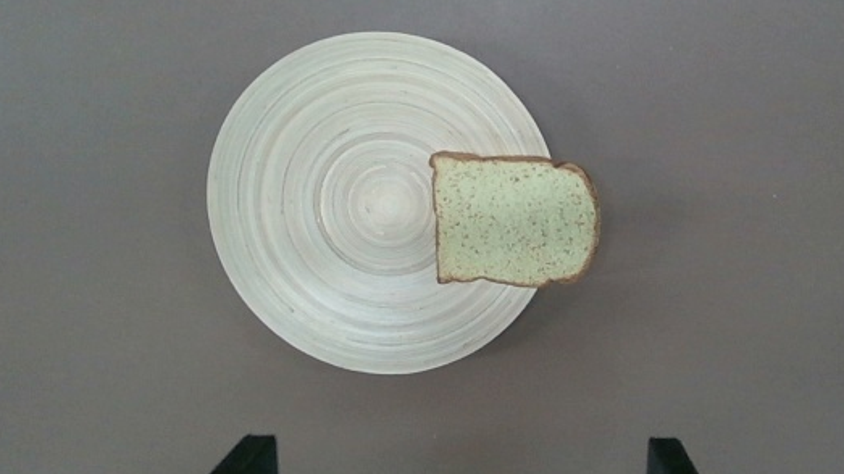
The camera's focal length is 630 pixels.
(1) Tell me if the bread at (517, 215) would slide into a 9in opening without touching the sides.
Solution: yes
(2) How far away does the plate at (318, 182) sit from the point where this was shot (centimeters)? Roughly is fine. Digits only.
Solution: 55
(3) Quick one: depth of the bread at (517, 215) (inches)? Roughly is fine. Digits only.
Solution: 20
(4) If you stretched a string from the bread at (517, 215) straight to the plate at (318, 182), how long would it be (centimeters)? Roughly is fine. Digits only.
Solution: 18
